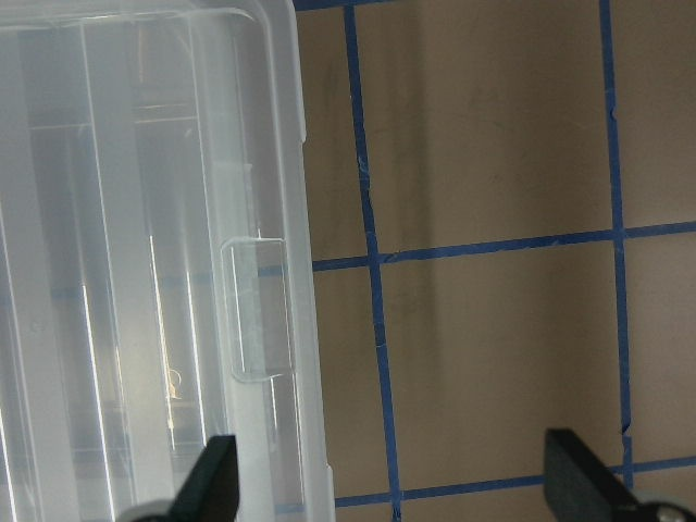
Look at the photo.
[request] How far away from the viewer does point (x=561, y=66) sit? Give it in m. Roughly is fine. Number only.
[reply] 0.47
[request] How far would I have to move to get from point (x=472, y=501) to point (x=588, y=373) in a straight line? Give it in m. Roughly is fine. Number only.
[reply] 0.18
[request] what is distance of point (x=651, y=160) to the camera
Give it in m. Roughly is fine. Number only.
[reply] 0.48
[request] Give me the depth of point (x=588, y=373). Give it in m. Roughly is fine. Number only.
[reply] 0.50
